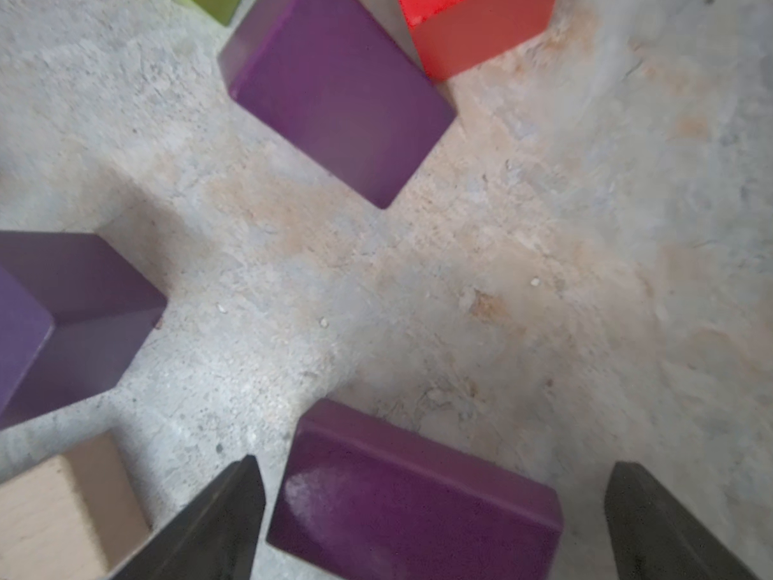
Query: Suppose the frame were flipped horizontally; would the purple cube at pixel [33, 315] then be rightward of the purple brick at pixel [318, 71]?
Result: Yes.
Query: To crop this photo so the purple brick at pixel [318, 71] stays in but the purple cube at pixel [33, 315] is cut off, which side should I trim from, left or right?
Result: Left.
